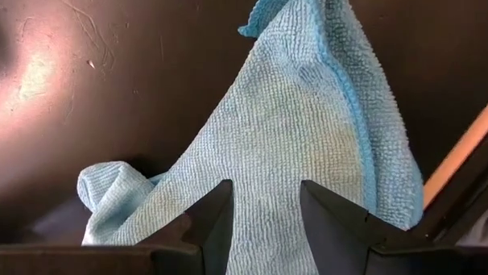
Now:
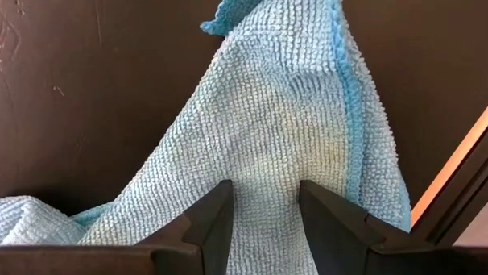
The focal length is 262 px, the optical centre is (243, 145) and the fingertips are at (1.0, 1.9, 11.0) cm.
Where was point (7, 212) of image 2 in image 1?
[111, 171]
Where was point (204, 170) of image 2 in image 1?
[235, 143]
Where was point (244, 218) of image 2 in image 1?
[264, 190]
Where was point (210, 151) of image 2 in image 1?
[241, 127]
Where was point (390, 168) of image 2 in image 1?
[402, 148]
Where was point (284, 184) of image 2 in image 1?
[301, 160]
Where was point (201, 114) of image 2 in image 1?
[236, 97]
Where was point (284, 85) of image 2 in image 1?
[297, 76]
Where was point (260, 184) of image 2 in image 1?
[281, 160]
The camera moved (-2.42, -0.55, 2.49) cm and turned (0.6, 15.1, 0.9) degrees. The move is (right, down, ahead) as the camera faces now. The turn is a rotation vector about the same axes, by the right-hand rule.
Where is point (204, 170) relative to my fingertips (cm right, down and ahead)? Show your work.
Match in image 1: (235, 143)
Lens distortion: small
Corrected for the turn = (235, 143) rotated by (-0.6, -15.1, -0.9) degrees = (164, 146)
Shift in x = 164 - 204 = -40 px
Pixels from centre = 164 - 243 = -79 px
Depth = (focal length × move right - pixels from centre × move ahead) / shift = (262 × (-2.42) - (-79) × 2.49) / (-40) = (-634.04 - (-196.71)) / (-40) = -437.33 / (-40) = 10.9 cm
Right of the camera = (x - centre x) × depth / focal length = (204 - 243) × 10.9 / 262 = -1.6 cm
Down from the camera = (y - centre y) × depth / focal length = (170 - 145) × 10.9 / 262 = 1.0 cm
Offset = (right, down, depth) - fingertips = (-1.6, 1.0, 10.9) - (1.0, 1.9, 11.0) = (-2.6, -0.9, -0.1) cm
Between the fingers? maybe
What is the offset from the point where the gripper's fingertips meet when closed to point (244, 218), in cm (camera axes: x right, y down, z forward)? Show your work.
Match in image 1: (264, 190)
Lens distortion: small
Corrected for the turn = (264, 190) rotated by (-0.6, -15.1, -0.9) degrees = (195, 194)
Shift in x = 195 - 244 = -49 px
Pixels from centre = 195 - 243 = -48 px
Depth = (focal length × move right - pixels from centre × move ahead) / shift = (262 × (-2.42) - (-48) × 2.49) / (-49) = (-634.04 - (-119.52)) / (-49) = -514.52 / (-49) = 10.5 cm
Right of the camera = (x - centre x) × depth / focal length = (244 - 243) × 10.5 / 262 = 0.0 cm
Down from the camera = (y - centre y) × depth / focal length = (218 - 145) × 10.5 / 262 = 2.9 cm
Offset = (right, down, depth) - fingertips = (0.0, 2.9, 10.5) - (1.0, 1.9, 11.0) = (-1.0, 1.0, -0.5) cm
Between the fingers? yes
